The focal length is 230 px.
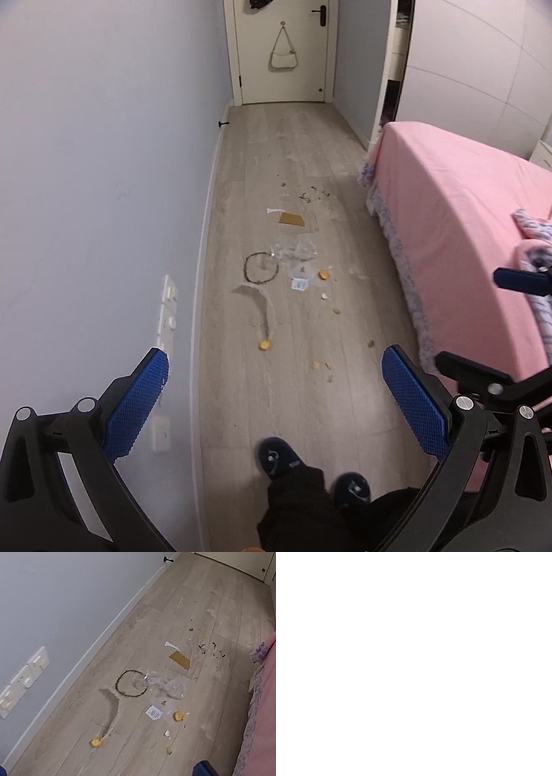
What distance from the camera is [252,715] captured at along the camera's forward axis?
853mm

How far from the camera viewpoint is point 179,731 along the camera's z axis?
2.921ft

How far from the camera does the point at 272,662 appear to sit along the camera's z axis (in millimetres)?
848

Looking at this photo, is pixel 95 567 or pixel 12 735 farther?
pixel 95 567

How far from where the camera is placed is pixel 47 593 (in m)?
0.62

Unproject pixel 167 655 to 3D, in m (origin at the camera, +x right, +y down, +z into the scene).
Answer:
(0.151, -0.045, 1.154)

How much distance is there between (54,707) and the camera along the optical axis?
0.89 m

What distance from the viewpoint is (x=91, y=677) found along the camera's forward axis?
1.02 m

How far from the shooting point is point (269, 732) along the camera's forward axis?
632 millimetres

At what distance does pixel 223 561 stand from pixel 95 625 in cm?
180.5

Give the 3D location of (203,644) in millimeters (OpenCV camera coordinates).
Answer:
(370, -120, 1246)

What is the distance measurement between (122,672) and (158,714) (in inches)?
10.36

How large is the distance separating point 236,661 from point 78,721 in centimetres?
89.3

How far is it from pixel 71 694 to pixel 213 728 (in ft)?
2.07

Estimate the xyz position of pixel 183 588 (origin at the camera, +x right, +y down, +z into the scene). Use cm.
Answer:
(35.0, -56.7, 162.3)

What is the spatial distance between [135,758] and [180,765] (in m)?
0.18

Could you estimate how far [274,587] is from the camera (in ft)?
6.07

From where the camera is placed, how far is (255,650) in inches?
38.34

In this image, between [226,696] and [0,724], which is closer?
[0,724]

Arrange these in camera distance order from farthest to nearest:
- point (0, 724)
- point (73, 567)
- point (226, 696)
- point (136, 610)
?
point (136, 610) > point (226, 696) > point (73, 567) > point (0, 724)

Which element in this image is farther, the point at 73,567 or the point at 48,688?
the point at 48,688

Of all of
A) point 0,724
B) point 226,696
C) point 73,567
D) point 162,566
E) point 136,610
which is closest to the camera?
point 0,724

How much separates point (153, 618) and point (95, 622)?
45.2cm
